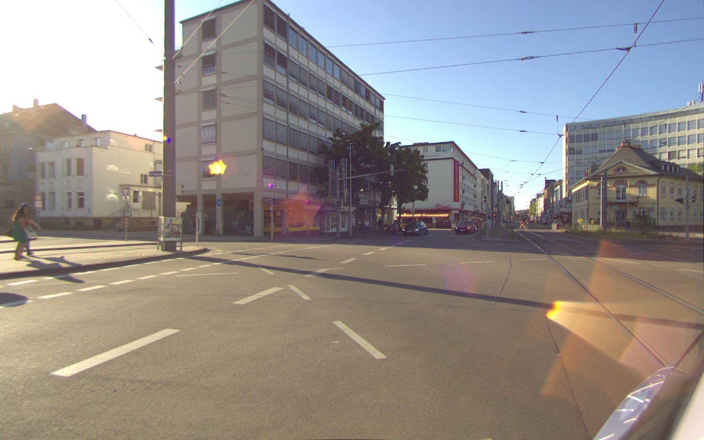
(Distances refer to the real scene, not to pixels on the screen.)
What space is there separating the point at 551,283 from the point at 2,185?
2540 inches

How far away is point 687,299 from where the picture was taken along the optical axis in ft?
22.5

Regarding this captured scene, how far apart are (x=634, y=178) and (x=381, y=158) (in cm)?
5136

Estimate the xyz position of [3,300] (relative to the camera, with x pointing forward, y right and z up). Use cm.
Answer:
(643, -606, -143)

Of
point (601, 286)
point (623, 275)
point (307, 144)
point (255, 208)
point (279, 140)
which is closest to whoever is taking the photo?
point (601, 286)

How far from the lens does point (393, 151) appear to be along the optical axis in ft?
143

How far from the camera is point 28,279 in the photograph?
27.8 feet

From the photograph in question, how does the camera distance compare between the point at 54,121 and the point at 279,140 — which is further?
the point at 54,121

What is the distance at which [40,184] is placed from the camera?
4491 cm

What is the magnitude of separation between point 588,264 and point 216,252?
13897 millimetres

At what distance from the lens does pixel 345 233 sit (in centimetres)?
3826

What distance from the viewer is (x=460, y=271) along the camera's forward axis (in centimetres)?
1003

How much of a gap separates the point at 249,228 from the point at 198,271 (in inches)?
970

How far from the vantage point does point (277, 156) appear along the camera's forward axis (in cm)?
3205

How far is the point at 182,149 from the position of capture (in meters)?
34.5

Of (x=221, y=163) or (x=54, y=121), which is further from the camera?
(x=54, y=121)

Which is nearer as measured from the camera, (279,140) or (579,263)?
(579,263)

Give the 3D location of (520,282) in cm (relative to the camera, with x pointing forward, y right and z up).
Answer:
(842, 401, -148)

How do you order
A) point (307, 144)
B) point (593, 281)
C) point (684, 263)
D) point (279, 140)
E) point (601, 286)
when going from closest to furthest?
point (601, 286), point (593, 281), point (684, 263), point (279, 140), point (307, 144)

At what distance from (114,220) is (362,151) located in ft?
102

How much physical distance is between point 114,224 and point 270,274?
4194 centimetres

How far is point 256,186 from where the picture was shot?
1201 inches

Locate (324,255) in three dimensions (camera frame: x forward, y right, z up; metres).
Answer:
(14.14, -0.88, -1.47)
